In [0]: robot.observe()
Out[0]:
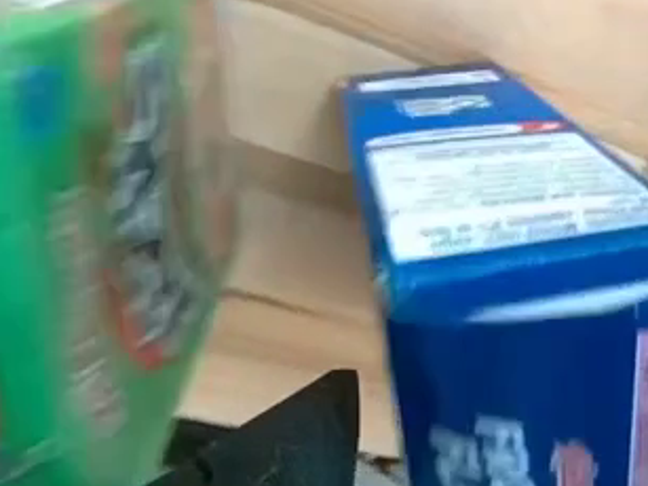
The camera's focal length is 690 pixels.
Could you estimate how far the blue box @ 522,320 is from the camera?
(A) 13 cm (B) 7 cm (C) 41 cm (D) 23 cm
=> B
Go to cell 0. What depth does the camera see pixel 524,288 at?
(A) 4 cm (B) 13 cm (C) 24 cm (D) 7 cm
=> D
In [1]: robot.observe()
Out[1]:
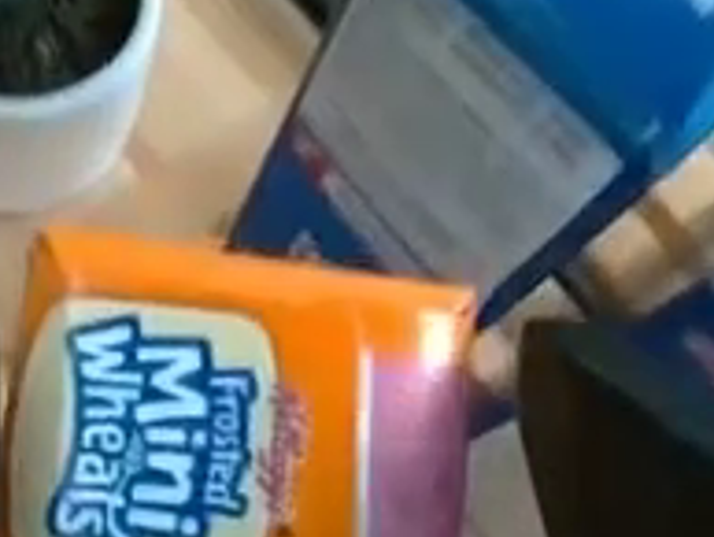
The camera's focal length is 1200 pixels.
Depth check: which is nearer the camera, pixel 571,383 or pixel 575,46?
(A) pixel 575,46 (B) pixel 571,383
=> B
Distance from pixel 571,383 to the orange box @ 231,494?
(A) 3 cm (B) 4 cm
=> A
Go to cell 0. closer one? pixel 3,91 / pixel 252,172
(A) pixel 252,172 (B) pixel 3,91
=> B
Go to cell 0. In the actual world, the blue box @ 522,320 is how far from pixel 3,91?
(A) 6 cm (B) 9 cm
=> A
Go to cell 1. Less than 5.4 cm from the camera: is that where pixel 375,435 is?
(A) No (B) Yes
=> A
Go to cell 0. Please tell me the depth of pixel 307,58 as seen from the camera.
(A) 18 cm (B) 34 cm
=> A
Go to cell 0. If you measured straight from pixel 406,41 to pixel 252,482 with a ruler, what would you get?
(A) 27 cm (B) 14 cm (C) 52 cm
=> B
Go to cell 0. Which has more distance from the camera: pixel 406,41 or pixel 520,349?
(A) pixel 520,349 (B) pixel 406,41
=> B
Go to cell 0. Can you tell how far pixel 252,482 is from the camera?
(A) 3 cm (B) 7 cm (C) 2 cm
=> B
